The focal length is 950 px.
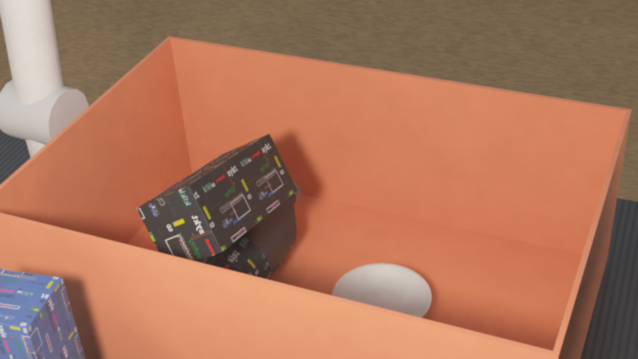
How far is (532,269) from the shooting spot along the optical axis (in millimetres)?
1181

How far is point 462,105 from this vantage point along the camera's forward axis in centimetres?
114.4

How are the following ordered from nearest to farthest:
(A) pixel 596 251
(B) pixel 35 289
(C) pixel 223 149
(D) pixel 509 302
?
1. (B) pixel 35 289
2. (A) pixel 596 251
3. (D) pixel 509 302
4. (C) pixel 223 149

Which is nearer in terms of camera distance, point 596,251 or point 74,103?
point 596,251

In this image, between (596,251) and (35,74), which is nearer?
(596,251)

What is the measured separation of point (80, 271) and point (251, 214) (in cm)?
19.0

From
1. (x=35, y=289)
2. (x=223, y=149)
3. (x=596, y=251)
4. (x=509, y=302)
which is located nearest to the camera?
(x=35, y=289)

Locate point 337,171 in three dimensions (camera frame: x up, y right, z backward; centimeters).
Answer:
(1.1, 2.5, -128.2)

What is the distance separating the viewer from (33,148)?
1.217 m

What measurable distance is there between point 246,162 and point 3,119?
13.80 inches

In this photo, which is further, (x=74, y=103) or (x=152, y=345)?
(x=74, y=103)

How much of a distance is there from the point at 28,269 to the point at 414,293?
44.6 centimetres

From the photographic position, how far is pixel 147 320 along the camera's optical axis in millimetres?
968

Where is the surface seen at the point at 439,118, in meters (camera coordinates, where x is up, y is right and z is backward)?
(0.075, 0.148, -1.168)

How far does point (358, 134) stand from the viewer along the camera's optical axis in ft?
4.042

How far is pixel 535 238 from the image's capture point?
121.4 cm

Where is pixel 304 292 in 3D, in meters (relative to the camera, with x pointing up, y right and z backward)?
(-0.101, -0.013, -0.851)

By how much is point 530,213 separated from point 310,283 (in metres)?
0.290

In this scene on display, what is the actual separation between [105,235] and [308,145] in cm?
29.1

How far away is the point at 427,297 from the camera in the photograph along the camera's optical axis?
3.679 ft

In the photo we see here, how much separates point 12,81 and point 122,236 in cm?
24.2

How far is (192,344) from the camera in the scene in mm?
960

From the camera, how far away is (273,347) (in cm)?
91.2
